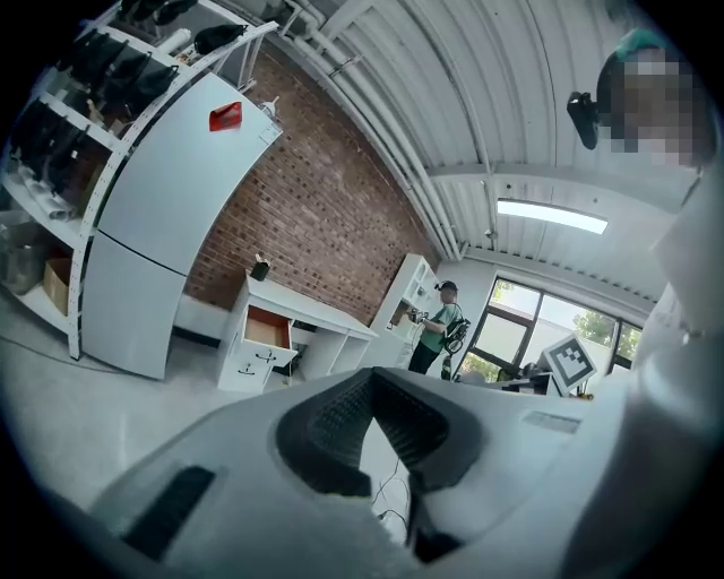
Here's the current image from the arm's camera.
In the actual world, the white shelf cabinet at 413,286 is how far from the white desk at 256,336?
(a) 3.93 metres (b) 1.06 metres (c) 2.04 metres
c
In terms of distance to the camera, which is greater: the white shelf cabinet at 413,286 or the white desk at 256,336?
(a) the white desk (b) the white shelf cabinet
b
